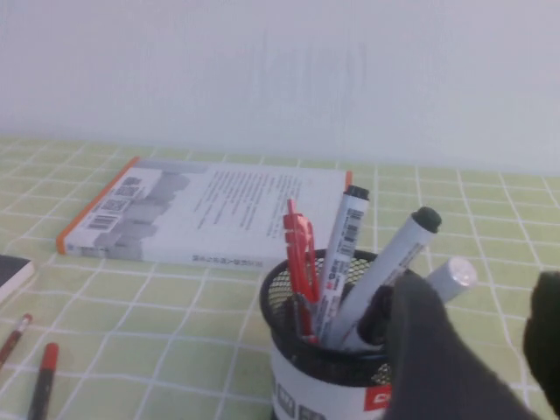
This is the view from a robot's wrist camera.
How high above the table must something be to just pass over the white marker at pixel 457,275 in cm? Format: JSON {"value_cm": 13.5}
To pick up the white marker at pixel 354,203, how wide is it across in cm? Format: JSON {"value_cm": 1.4}
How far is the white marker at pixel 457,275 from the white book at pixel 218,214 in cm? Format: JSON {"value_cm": 31.9}
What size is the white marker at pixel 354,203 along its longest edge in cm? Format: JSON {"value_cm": 8.5}
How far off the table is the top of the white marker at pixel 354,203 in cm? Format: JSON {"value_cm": 13.5}
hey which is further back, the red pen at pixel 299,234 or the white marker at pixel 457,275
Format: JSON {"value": "red pen"}
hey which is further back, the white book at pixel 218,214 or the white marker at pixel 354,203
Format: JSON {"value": "white book"}
